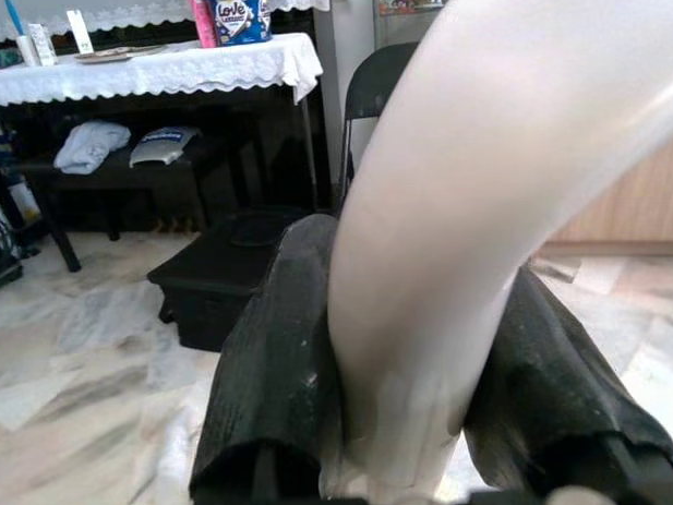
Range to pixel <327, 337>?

around 69 millimeters

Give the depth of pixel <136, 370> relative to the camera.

around 1178 millimeters

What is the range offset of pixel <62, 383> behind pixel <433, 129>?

around 1095 millimeters

